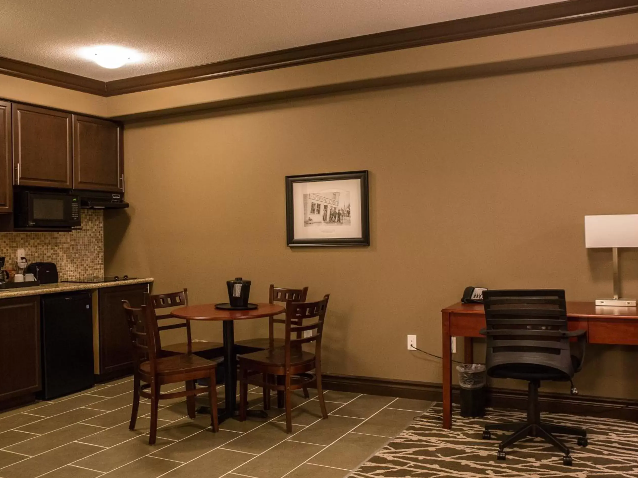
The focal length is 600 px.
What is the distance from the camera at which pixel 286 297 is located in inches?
193

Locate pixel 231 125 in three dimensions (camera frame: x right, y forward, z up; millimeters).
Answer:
(-795, 5451, 1031)

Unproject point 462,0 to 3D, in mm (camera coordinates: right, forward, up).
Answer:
(921, 3870, 1536)

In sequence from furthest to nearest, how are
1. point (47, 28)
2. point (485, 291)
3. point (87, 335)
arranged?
point (87, 335) > point (47, 28) > point (485, 291)

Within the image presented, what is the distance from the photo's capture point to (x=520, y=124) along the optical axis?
4.32 meters

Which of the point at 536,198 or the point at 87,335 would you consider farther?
the point at 87,335

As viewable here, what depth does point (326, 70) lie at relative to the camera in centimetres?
475

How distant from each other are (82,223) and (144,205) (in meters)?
0.64

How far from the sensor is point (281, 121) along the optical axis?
5.21 meters

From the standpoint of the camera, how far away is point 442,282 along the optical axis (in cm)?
458

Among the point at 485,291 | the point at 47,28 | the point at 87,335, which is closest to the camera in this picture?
the point at 485,291

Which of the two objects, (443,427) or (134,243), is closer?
(443,427)

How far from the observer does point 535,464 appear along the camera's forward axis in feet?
10.7

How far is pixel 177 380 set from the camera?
3.77 m

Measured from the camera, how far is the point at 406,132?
4.71 m

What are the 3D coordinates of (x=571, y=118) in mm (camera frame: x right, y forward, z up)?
(1740, 4173, 836)

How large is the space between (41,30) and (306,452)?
134 inches

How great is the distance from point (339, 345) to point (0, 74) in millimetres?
3542

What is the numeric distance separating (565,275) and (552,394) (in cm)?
84

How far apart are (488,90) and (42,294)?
3764 millimetres

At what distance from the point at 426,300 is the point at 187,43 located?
8.87ft

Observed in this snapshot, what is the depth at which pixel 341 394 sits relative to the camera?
4844 mm
